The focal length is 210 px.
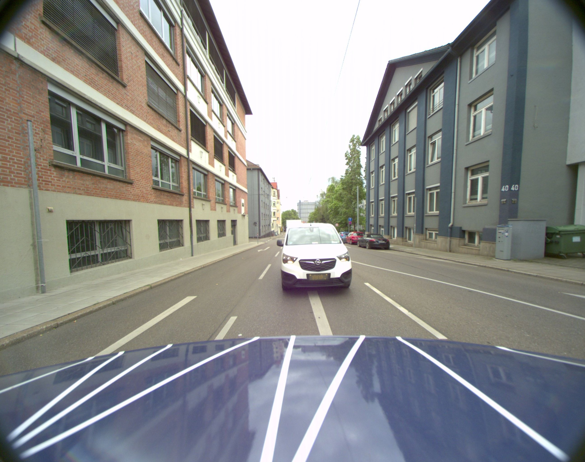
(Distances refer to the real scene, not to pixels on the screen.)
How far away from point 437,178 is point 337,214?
111ft

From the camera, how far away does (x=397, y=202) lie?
21.3 m

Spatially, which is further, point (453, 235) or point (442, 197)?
point (442, 197)

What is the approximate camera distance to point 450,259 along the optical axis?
11474 mm

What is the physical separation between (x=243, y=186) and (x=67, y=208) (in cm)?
2152

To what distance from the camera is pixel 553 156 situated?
9794mm

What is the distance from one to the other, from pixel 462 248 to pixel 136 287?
54.0 feet

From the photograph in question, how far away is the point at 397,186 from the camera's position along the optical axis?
20739mm

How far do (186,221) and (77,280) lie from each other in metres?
6.62

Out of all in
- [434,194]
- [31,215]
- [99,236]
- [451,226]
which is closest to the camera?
[31,215]

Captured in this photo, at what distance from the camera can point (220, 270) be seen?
9.61 meters

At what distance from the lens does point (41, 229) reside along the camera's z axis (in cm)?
528

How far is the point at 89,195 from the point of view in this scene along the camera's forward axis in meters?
6.55

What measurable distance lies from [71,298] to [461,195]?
1837 centimetres

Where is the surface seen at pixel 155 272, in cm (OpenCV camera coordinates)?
(-576, 164, 856)

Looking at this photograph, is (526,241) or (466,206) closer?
(526,241)

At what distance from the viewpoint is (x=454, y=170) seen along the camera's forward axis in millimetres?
13177

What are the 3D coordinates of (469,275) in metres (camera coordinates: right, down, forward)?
(6.62, 1.58, 7.75)

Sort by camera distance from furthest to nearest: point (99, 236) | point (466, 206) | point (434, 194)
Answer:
point (434, 194)
point (466, 206)
point (99, 236)

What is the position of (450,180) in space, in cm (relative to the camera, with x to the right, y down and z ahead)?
(1037, -350, 1359)

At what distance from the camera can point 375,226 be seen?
2633cm

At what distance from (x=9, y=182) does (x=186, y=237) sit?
7.81 meters

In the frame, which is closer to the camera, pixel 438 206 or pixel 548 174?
pixel 548 174
